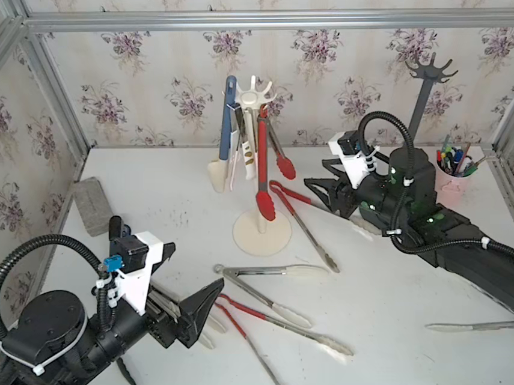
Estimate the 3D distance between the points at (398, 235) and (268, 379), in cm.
38.4
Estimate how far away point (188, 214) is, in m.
1.086
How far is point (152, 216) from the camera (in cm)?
108.3
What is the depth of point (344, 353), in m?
0.858
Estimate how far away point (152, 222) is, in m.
1.078
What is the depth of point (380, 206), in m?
0.722
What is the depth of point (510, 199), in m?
1.154
